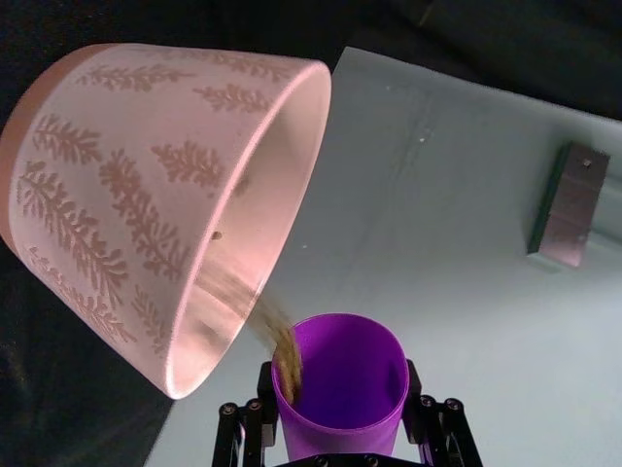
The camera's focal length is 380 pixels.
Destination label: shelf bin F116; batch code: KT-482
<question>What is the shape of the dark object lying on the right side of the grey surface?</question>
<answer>The dark object is rectangular.</answer>
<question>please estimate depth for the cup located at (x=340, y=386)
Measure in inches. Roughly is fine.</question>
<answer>7 inches</answer>
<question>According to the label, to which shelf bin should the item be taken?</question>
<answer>The item should be taken to shelf bin F116.</answer>
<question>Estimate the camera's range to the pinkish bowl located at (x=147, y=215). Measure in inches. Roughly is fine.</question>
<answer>4 inches</answer>
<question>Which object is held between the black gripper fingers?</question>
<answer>The purple cup is between the black gripper fingers.</answer>
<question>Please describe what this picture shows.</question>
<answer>A robotic gripper holds a purple cup near a tilted pink pot with a leaf pattern, with a brownish stream visible between them, above a grey surface on which a dark block rests.</answer>
